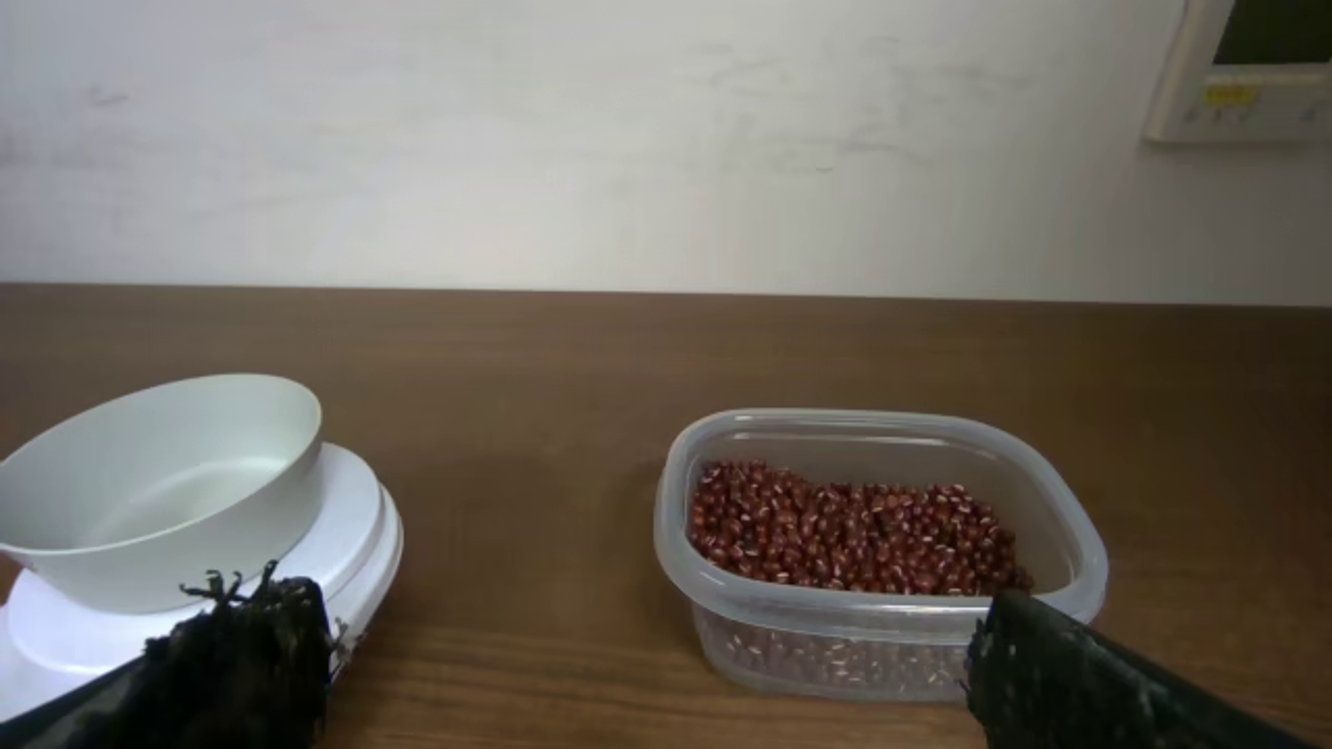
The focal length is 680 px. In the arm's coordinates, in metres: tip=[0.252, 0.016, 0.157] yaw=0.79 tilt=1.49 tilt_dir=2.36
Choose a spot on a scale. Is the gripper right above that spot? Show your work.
Scale: pixel (67, 643)
Going straight down, the gripper lands: below the picture
Gap right in the picture ≈ -0.229 m
Gap up in the picture ≈ 0.104 m
Picture right, in the arm's axes = (cos(yaw), sin(yaw)) = (cos(0.79), sin(0.79)) = (0.704, 0.710)
Picture up, in the arm's axes = (-sin(yaw), cos(yaw)) = (-0.710, 0.704)
Move = gap right * picture right + gap up * picture up = -0.229 * (0.704, 0.710) + 0.104 * (-0.710, 0.704) = (-0.235, -0.089) m
Target = tip + move = (0.252, 0.016) + (-0.235, -0.089) = (0.017, -0.073) m
Distance to move = sqrt((-0.235)^2 + (-0.089)^2) = 0.251 m
Lined up (within 0.02 m)? 0.251 >= 0.02, so no
